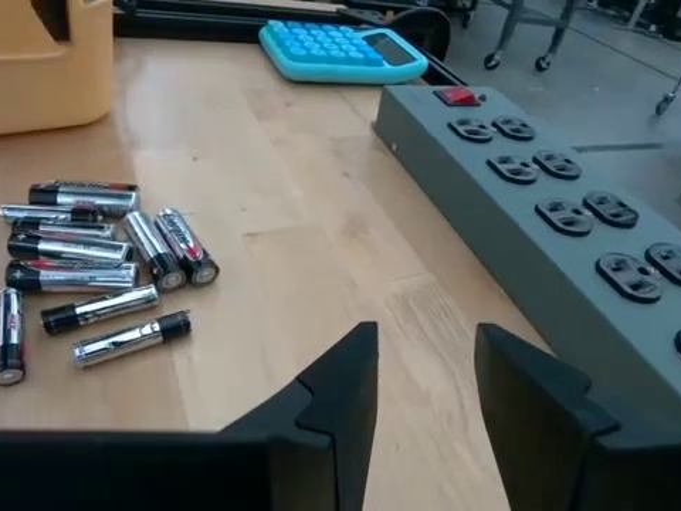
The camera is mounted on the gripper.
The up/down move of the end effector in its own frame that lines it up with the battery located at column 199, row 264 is 0.023 m down.
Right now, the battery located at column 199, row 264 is 0.145 m from the gripper tips.
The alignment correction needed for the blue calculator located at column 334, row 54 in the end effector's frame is 0.059 m to the left and 0.083 m up.
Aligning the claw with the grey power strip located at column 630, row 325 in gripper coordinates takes 0.097 m to the right and 0.043 m down.
